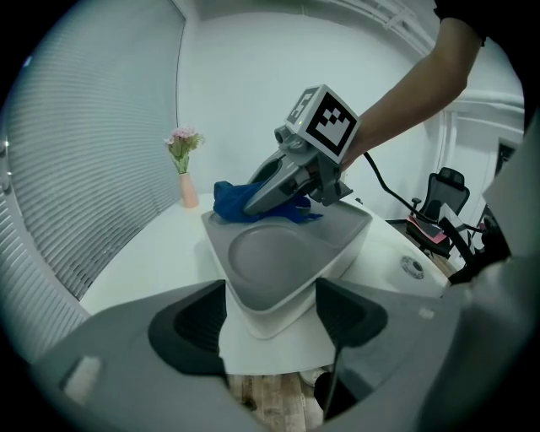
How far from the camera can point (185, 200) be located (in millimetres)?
423

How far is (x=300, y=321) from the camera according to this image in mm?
142

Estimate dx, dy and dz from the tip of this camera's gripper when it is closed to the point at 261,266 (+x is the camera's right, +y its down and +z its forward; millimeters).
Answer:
(-17, -4, 9)

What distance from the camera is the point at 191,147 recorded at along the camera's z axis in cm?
39.5

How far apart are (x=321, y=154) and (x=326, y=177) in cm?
3.0

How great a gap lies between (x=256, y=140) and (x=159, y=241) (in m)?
0.94

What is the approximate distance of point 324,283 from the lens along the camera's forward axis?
0.251 ft

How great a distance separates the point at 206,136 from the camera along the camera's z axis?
83.6 cm

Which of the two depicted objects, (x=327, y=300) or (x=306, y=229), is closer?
(x=327, y=300)

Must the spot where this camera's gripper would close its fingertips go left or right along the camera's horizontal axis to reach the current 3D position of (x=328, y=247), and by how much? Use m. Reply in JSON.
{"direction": "right", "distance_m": 0.060}

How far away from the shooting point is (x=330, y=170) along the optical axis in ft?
0.45

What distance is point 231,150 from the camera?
92.7cm

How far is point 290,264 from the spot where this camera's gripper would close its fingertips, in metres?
0.02

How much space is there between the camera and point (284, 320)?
11.0 centimetres

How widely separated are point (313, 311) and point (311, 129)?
0.746 ft

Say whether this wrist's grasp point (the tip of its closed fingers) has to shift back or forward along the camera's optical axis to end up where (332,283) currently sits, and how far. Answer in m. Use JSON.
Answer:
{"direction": "back", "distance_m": 0.040}

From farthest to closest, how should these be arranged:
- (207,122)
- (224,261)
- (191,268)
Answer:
(207,122)
(191,268)
(224,261)

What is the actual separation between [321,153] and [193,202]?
469 mm

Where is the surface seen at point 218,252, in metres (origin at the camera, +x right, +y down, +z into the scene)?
(-0.054, 0.039, 0.126)

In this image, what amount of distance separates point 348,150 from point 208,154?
3.465ft

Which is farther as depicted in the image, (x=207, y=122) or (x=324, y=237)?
(x=207, y=122)

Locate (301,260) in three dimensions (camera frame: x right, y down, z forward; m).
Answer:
(0.032, 0.046, 0.125)

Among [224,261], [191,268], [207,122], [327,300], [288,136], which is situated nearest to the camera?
[327,300]

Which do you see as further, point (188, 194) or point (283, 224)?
point (188, 194)

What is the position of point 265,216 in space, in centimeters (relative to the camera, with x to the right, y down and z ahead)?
(-0.8, 0.1, 18.4)

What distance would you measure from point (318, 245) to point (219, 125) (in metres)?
1.08

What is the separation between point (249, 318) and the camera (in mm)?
84
